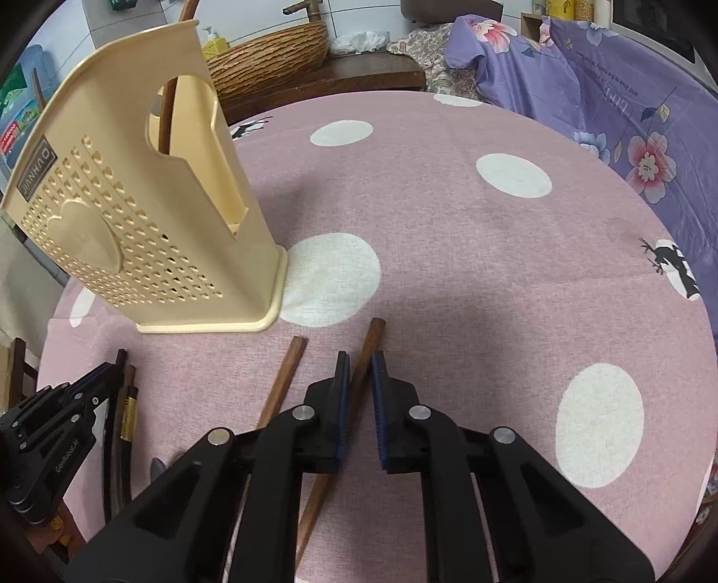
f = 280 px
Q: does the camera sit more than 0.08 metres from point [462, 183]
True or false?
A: true
